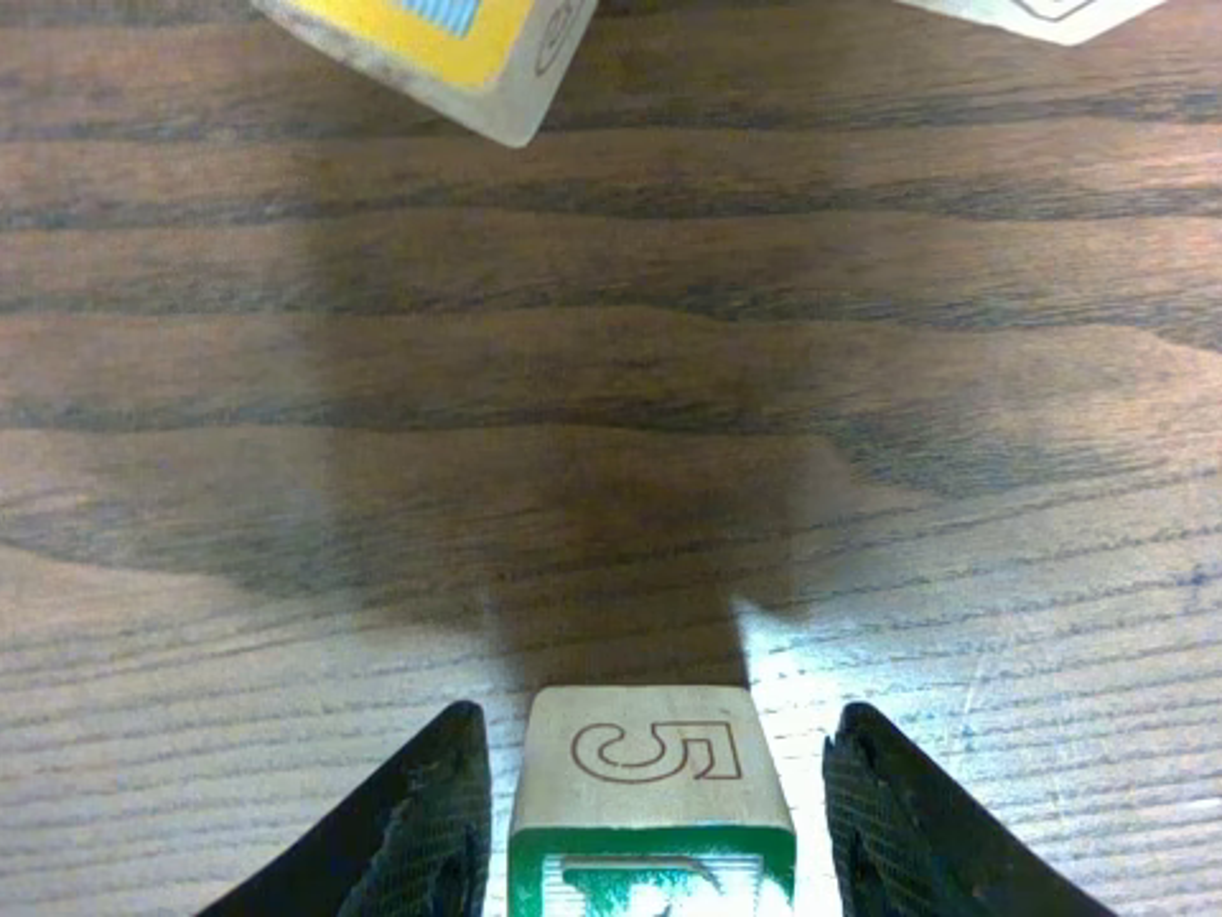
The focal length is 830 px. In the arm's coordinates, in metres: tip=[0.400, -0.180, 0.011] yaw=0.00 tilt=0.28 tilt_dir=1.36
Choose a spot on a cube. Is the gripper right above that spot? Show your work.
Cube: pixel (650, 816)
Where the gripper would land: (644, 752)
Error right in the image ≈ 0.000 m
Error up in the image ≈ -0.002 m
Image right, in the arm's axes = (cos(yaw), sin(yaw)) = (cos(0.00), sin(0.00)) = (1.000, 0.000)
Image up, in the arm's axes = (-sin(yaw), cos(yaw)) = (0.000, 1.000)
Move = error right × image right + error up × image up = 0.000 × (1.000, 0.000) + (-0.002) × (0.000, 1.000) = (0.000, -0.002) m
Goal = tip + move = (0.400, -0.180) + (0.000, -0.002) = (0.400, -0.182) m
Length of the move = √(0.000² + (-0.002)²) = 0.002 m
Lined up (within 0.02 m)? 0.002 < 0.02, so yes
